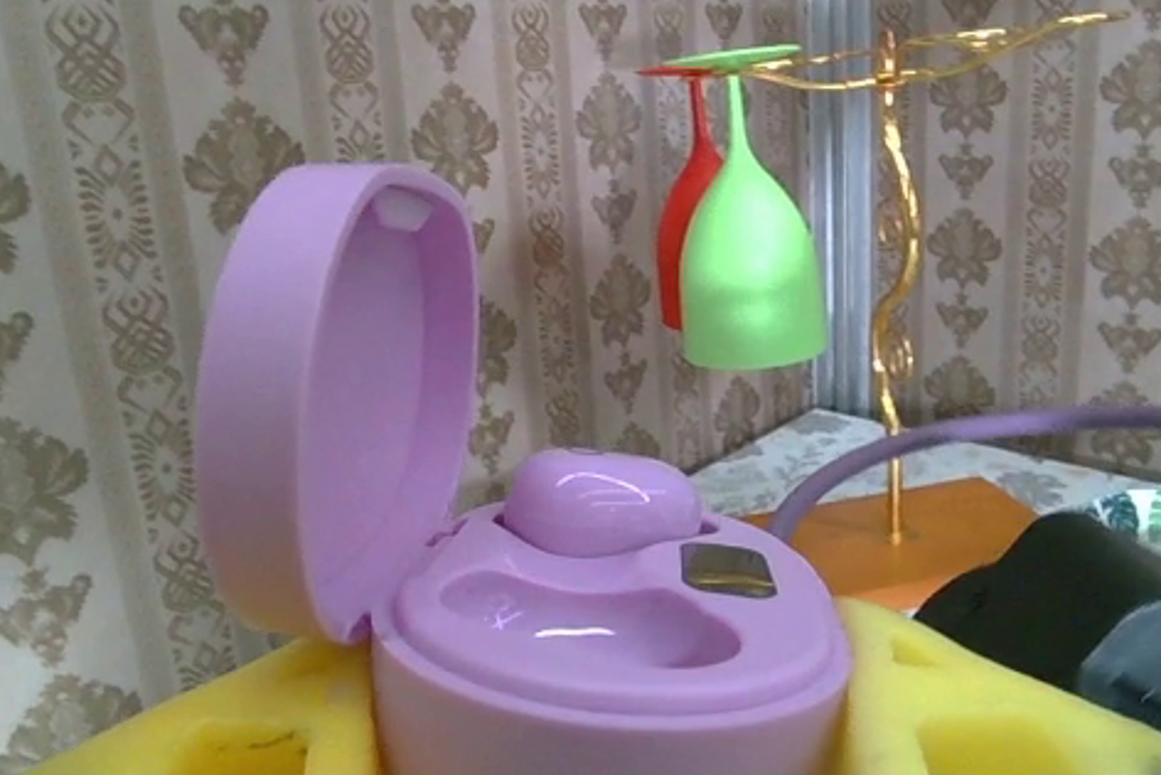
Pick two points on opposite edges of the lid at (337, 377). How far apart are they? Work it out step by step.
Actual span ≈ 3.5 cm
Edge pixels: (325, 634), (348, 165)
Span in pixels = √((348 - 325)² + (634 - 165)²) = 470 px
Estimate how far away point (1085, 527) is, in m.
0.182
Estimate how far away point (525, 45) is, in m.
0.641
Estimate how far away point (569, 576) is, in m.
0.085
